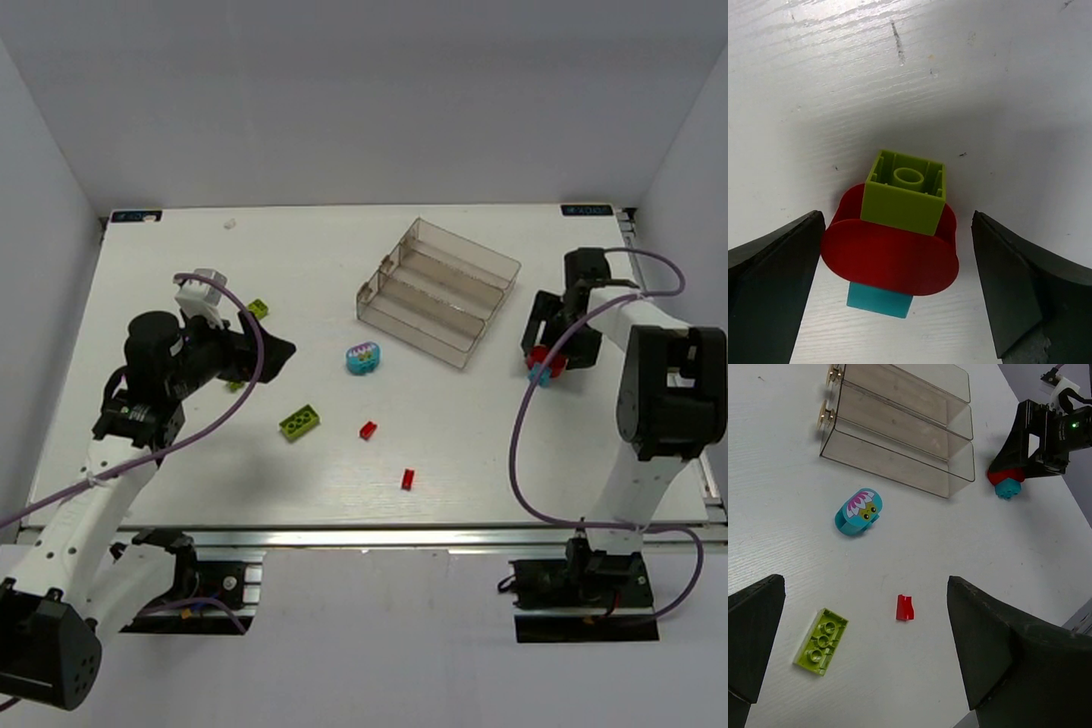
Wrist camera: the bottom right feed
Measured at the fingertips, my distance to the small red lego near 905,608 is 25 centimeters.
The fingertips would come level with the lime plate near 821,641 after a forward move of 4 centimeters.
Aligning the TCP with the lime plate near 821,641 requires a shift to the left.
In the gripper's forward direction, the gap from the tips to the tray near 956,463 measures 35 centimeters.
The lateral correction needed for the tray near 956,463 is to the right.
